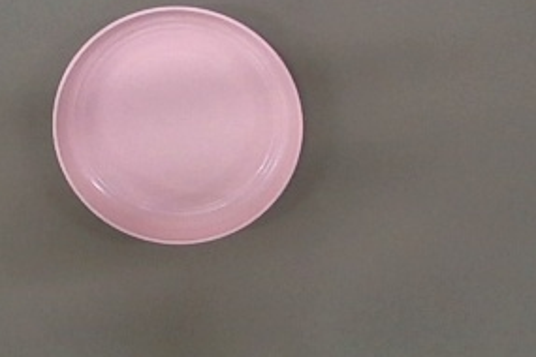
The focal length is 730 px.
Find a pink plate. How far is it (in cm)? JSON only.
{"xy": [175, 115], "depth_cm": 59.8}
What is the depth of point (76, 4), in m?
0.57
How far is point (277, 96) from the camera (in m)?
0.59
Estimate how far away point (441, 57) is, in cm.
59.4
